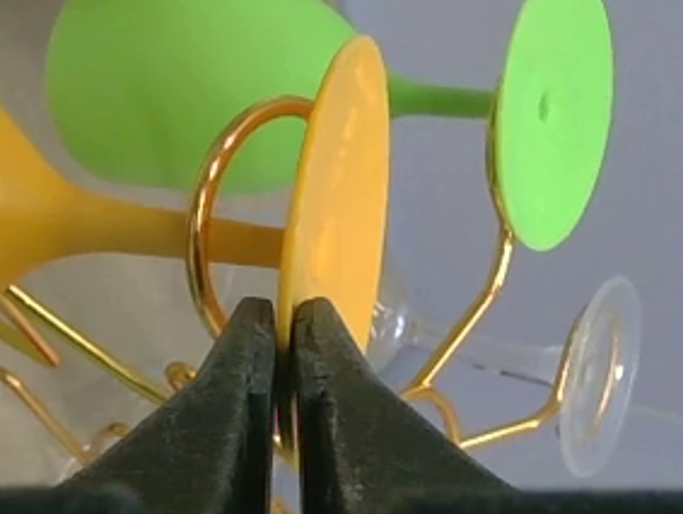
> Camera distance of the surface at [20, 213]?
about 16.6cm
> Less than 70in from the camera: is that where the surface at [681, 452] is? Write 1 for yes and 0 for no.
1
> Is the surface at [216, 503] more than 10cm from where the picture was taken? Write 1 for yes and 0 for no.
0
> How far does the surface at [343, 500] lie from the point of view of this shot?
about 7.2cm
